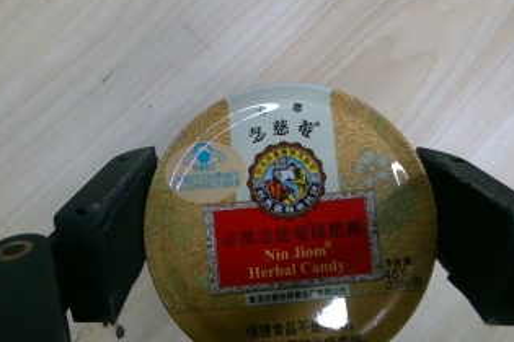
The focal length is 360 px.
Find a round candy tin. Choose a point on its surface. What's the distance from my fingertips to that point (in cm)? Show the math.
Where the fingertips would meet: at (283, 170), depth ≈ 11.4 cm
Round candy tin: at (289, 220), depth ≈ 7.6 cm
Ahead = object depth − fingertip depth = 7.6 − 11.4 = -3.8 cm
Right of the fingertips ≈ -0.2 cm
Down from the fingertips ≈ 0.8 cm
Distance = √(ahead² + right² + down²) = √((-3.8)² + (-0.2)² + 0.8²) = 3.9 cm
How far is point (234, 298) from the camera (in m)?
0.076
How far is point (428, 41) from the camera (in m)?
0.178
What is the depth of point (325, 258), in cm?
7.6
